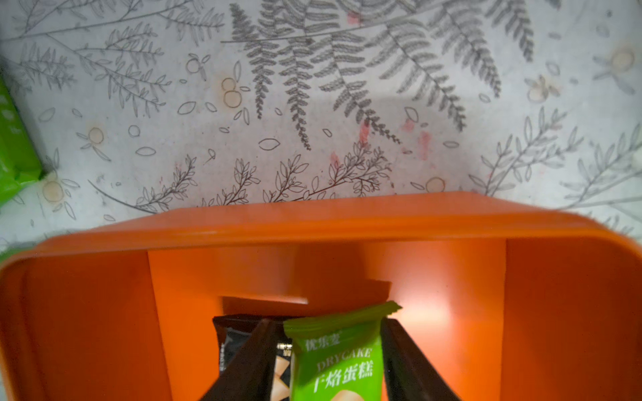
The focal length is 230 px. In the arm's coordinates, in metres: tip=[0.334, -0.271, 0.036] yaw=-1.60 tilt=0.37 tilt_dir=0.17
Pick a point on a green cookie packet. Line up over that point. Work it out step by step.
Green cookie packet: pixel (338, 361)
Going straight down, the gripper lands at: (325, 324)
Gap right in the picture: about 0.005 m
Gap up in the picture: about -0.014 m
Picture right, in the arm's axes = (cos(yaw), sin(yaw)) = (cos(-1.60), sin(-1.60)) = (-0.029, -1.000)
Picture up, in the arm's axes = (-sin(yaw), cos(yaw)) = (1.000, -0.029)
Move = gap right * picture right + gap up * picture up = 0.005 * (-0.029, -1.000) + (-0.014) * (1.000, -0.029) = (-0.014, -0.005) m
New position = tip + move = (0.334, -0.271) + (-0.014, -0.005) = (0.320, -0.276) m
Distance to move = sqrt((-0.014)^2 + (-0.005)^2) = 0.015 m
Already lined up (within 0.02 m)? 0.015 < 0.02, so yes
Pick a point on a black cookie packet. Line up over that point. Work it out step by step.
Black cookie packet: pixel (228, 343)
Going straight down, the gripper lands at: (325, 324)
Gap right in the picture: about -0.049 m
Gap up in the picture: about -0.016 m
Picture right, in the arm's axes = (cos(yaw), sin(yaw)) = (cos(-1.60), sin(-1.60)) = (-0.029, -1.000)
Picture up, in the arm's axes = (-sin(yaw), cos(yaw)) = (1.000, -0.029)
Move = gap right * picture right + gap up * picture up = -0.049 * (-0.029, -1.000) + (-0.016) * (1.000, -0.029) = (-0.015, 0.049) m
New position = tip + move = (0.334, -0.271) + (-0.015, 0.049) = (0.319, -0.222) m
Distance to move = sqrt((-0.015)^2 + 0.049^2) = 0.051 m
Already lined up (within 0.02 m)? 0.051 >= 0.02, so no
